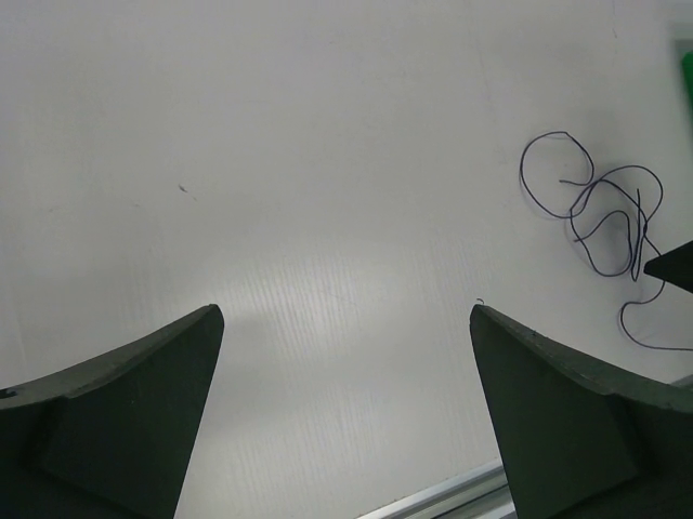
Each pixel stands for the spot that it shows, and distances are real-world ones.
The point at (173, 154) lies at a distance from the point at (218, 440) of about 21.0 cm.
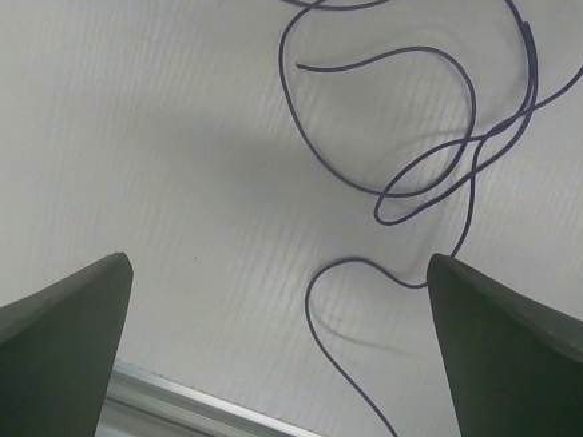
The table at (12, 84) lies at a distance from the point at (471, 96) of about 22.7 cm.
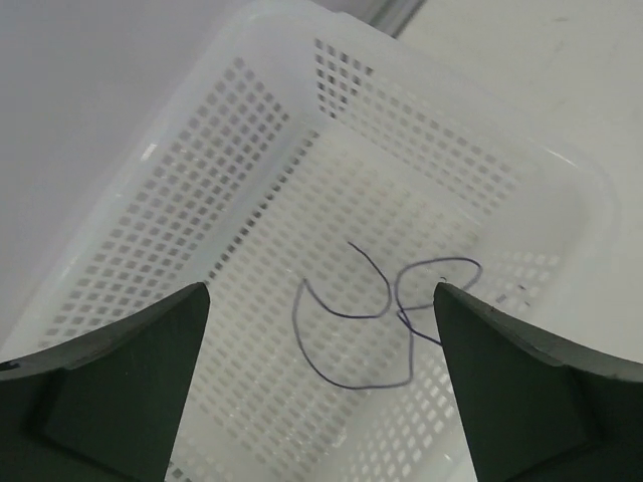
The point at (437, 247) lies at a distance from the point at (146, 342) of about 25.9 cm.
